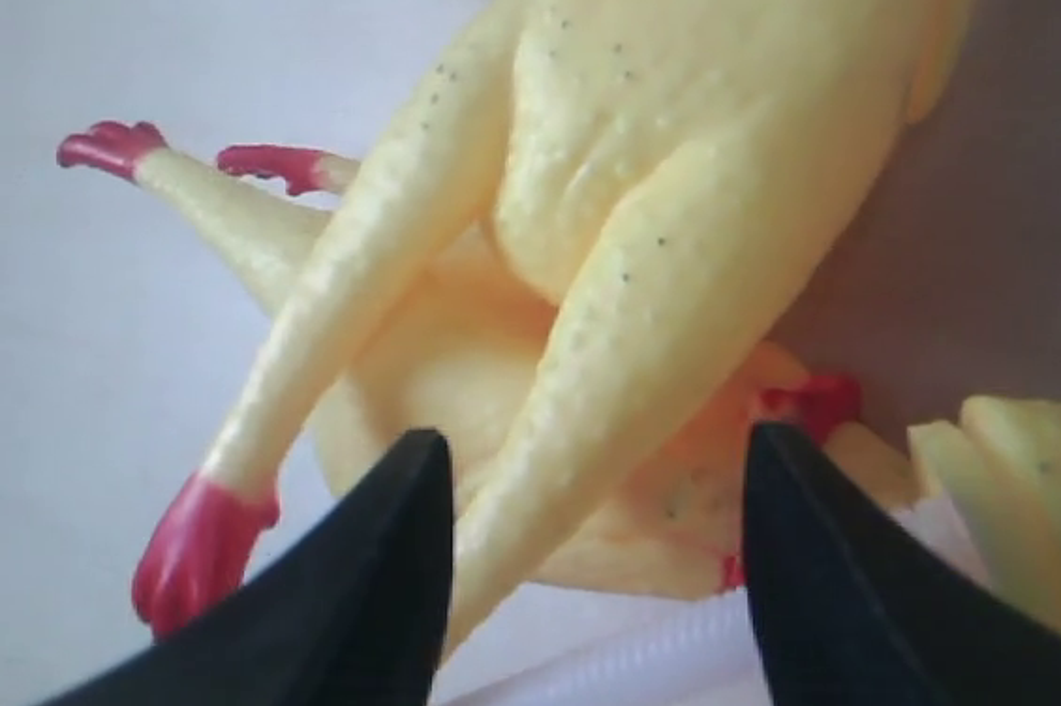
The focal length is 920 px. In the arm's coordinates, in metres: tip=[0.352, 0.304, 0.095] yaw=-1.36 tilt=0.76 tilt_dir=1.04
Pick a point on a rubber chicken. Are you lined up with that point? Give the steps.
Rubber chicken: at (661, 124)
Where the gripper would land, going straight down: (740, 478)
Error right in the picture ≈ -0.007 m
Error up in the picture ≈ 0.058 m
Picture right, in the arm's axes = (cos(yaw), sin(yaw)) = (cos(-1.36), sin(-1.36)) = (0.209, -0.978)
Picture up, in the arm's axes = (-sin(yaw), cos(yaw)) = (0.978, 0.209)
Move = error right × picture right + error up × picture up = -0.007 × (0.209, -0.978) + 0.058 × (0.978, 0.209) = (0.055, 0.019) m
New position = tip + move = (0.352, 0.304) + (0.055, 0.019) = (0.407, 0.323) m
Length of the move = √(0.055² + 0.019²) = 0.058 m
Lined up (within 0.02 m)? 0.058 ≥ 0.02, so no
